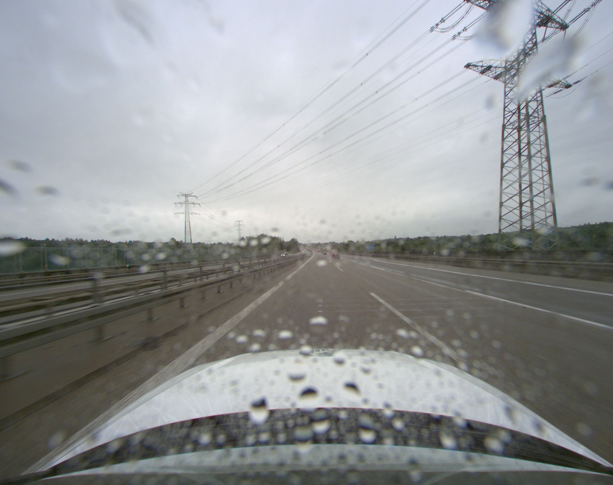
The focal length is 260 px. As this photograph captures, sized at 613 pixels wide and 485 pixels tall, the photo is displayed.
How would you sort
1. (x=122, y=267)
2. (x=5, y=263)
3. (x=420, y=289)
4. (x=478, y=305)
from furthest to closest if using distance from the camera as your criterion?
(x=122, y=267)
(x=5, y=263)
(x=420, y=289)
(x=478, y=305)

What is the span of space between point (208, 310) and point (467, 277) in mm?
13446

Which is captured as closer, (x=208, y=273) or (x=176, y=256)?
(x=208, y=273)

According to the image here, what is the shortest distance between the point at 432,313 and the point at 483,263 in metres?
21.9

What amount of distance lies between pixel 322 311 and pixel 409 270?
1599 centimetres

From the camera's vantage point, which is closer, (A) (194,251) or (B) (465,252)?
(B) (465,252)

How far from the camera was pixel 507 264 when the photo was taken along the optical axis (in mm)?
20413

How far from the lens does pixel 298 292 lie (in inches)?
389

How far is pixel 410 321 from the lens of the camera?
17.8ft

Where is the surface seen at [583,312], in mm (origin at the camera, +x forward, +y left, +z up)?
(5749, -6535, -1627)

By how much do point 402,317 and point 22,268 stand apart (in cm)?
3134

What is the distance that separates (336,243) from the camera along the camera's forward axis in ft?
189

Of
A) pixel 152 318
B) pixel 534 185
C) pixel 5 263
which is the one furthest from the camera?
pixel 534 185

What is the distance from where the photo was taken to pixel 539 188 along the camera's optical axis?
44439 millimetres

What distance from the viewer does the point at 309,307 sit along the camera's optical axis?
708cm

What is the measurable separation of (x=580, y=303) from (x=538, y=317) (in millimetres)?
2887

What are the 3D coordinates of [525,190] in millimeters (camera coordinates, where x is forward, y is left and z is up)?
(50308, -44003, 10263)

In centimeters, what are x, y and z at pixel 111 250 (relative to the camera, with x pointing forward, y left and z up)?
(3265, 2394, -106)

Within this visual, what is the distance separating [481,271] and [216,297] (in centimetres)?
1803

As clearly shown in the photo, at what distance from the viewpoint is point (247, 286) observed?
12027 mm

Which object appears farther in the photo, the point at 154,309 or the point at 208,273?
the point at 208,273

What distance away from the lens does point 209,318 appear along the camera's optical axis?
611 centimetres

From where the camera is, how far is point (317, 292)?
10.0 meters
